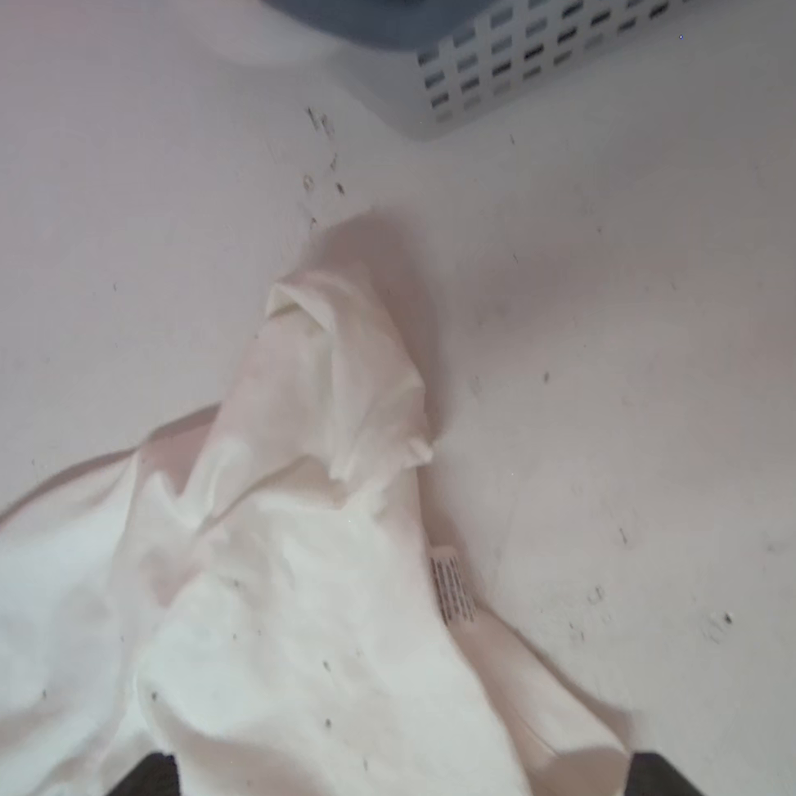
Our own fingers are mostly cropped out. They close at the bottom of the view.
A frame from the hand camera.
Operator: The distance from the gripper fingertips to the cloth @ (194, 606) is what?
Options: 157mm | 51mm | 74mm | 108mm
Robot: 157mm
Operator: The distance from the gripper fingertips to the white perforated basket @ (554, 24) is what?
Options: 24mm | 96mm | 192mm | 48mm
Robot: 192mm
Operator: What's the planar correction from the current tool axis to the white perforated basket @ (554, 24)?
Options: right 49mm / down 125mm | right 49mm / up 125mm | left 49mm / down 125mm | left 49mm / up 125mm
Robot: right 49mm / up 125mm
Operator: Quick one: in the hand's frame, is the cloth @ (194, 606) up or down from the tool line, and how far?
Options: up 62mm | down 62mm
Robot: down 62mm
